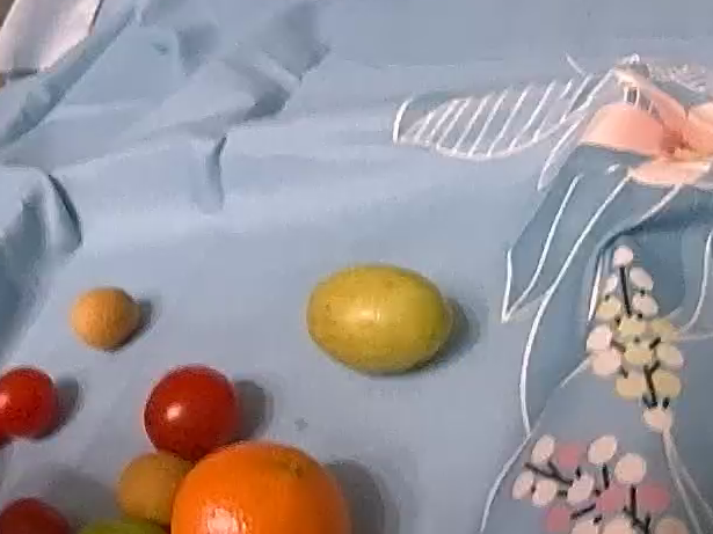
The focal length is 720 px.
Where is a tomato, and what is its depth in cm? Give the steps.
Location: (190, 416)
Edge pixels: (149, 437), (232, 386)
Size in the image = sqrt((232 - 149)^2 + (437 - 386)^2) = 97 px
Actual size: about 3.1 cm
Depth = focal length * actual size / size in the image = 720 * 3.1 / 97 = 23.0 cm
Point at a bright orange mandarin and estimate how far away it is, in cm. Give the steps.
Location: (261, 521)
Edge pixels: (171, 527), (349, 527)
Size in the image = 349 - 171 = 178 px
Actual size: about 4.4 cm
Depth = focal length * actual size / size in the image = 720 * 4.4 / 178 = 17.8 cm
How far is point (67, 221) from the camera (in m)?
0.341
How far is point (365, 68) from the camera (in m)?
0.378
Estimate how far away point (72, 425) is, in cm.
26.1
